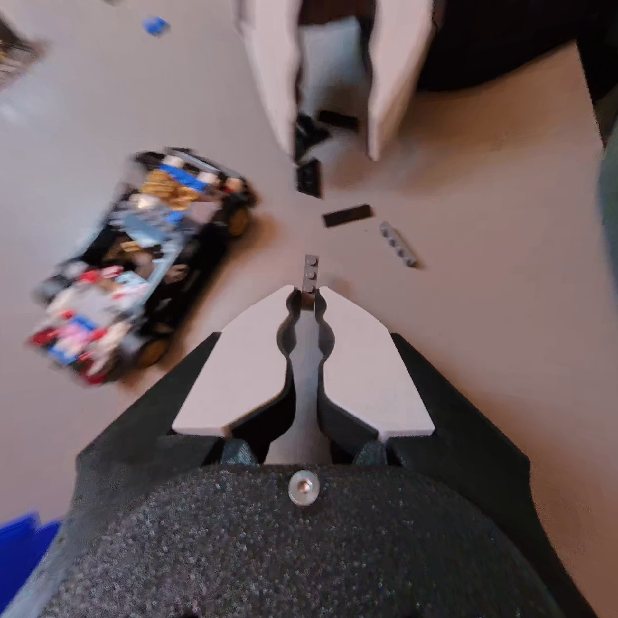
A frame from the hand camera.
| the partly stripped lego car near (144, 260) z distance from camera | 0.158m |
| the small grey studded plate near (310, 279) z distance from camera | 0.145m |
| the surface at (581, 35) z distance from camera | 0.184m |
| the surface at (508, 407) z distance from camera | 0.143m |
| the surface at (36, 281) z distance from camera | 0.183m |
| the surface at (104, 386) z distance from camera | 0.164m |
